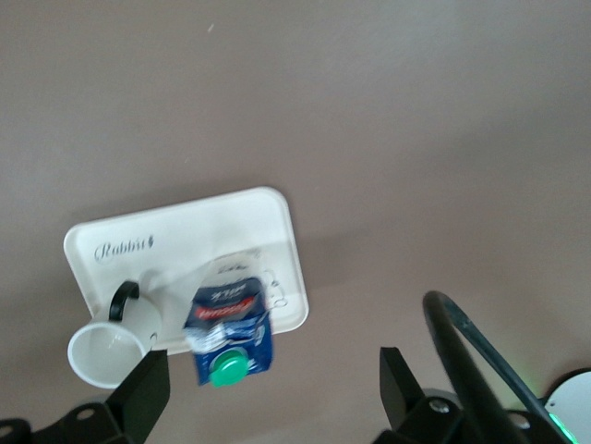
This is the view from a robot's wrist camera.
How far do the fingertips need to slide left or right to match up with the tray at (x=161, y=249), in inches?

Left: 6.9 inches

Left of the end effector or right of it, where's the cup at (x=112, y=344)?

Left

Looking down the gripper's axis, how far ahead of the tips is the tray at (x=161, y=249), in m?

0.333 metres

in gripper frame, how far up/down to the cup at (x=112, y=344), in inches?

Down: 5.9 inches

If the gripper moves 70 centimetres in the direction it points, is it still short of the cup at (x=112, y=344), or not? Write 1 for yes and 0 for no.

0

